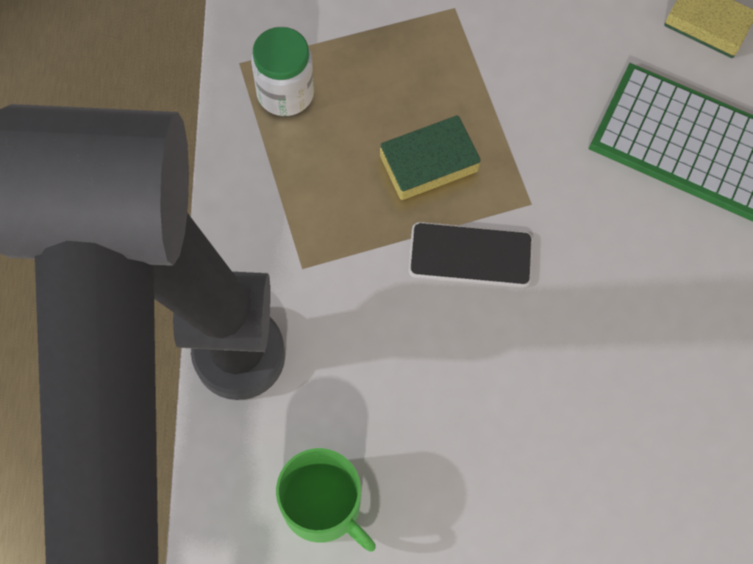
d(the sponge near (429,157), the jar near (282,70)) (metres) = 0.2
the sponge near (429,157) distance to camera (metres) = 1.3
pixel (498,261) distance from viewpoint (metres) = 1.3
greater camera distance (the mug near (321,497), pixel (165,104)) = pixel (165,104)
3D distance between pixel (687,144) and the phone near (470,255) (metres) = 0.3
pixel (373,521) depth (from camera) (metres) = 1.2
